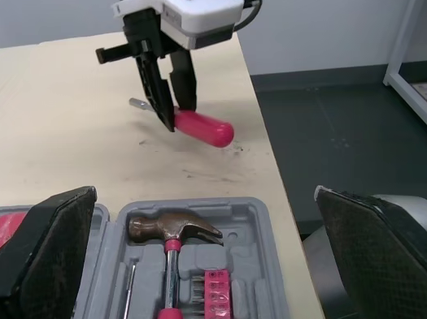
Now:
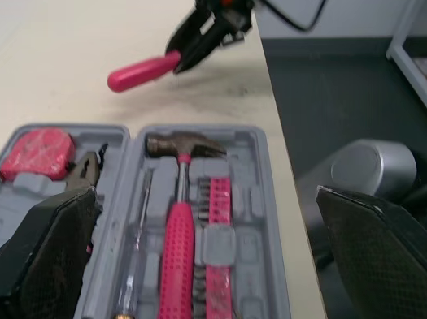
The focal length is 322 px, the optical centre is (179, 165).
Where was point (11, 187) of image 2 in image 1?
out of view
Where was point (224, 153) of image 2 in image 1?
[219, 236]
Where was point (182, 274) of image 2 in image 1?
out of view
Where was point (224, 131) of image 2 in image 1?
[218, 205]
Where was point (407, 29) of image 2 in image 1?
[402, 56]
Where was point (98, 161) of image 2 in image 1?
hidden
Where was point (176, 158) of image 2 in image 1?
[162, 244]
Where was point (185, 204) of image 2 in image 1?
[174, 308]
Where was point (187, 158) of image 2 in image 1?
[176, 244]
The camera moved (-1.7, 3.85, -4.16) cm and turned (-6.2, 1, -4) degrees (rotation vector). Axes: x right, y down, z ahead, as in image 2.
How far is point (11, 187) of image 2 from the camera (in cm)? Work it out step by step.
Same point in image 1: out of view, so can't triangulate
Estimated depth ~ 28.2 cm
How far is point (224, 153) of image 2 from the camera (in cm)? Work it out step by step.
Same point in image 1: (219, 236)
Lens distortion: small
With the camera's turn undone = (219, 236) rotated by (6.2, -1, 4) degrees = (209, 202)
Shift in y = 202 - 153 = 49 px
Pixels from centre = 202 - 165 = 37 px
Depth = (focal length * move down - pixels from centre * move ahead) / shift = (322 * 3.85 - 37 * (-4.16)) / 49 = (1239.7 - (-153.92)) / 49 = 1393.62 / 49 = 28.4 cm
